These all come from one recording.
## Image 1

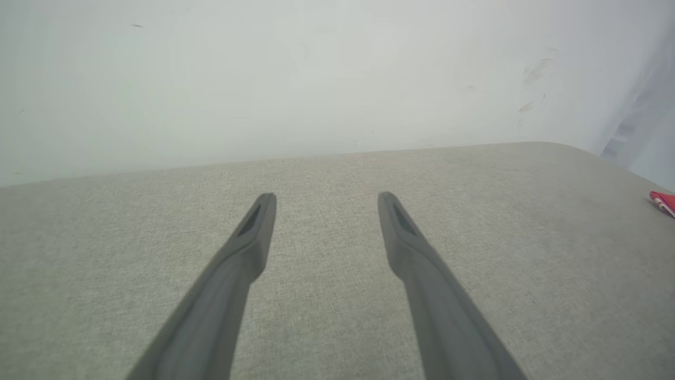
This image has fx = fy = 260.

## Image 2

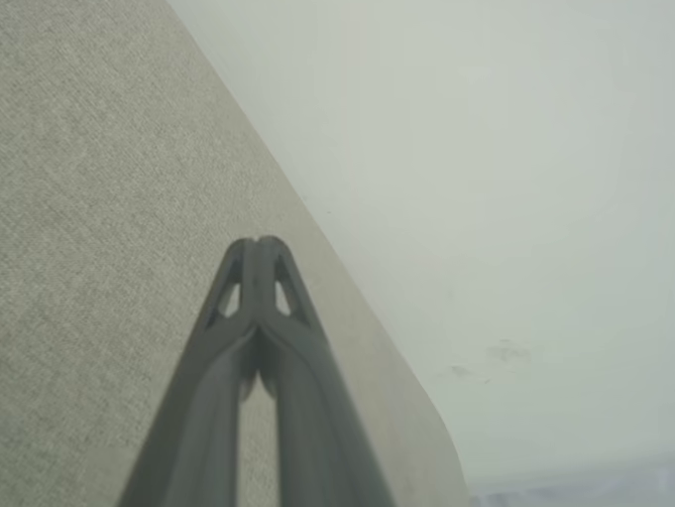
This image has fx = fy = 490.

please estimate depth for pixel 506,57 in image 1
The distance from the camera to pixel 506,57 in image 1 is 57.3 centimeters.
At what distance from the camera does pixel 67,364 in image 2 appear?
The camera is separated from pixel 67,364 in image 2 by 16.9 centimeters.
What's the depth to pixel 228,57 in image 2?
The camera sees pixel 228,57 in image 2 at a depth of 56.8 centimeters.
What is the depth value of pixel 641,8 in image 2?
Pixel 641,8 in image 2 appears at a camera distance of 54.5 centimeters.
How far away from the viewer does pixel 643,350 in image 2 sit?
In camera coordinates, pixel 643,350 in image 2 has a depth of 90.4 centimeters.
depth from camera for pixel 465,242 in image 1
In camera coordinates, pixel 465,242 in image 1 has a depth of 24.5 centimeters.
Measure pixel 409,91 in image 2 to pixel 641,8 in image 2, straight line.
Straight-line distance, pixel 409,91 in image 2 to pixel 641,8 in image 2: 25.8 centimeters.
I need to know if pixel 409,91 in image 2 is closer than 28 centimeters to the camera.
nope
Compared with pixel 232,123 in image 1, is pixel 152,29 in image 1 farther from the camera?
nope
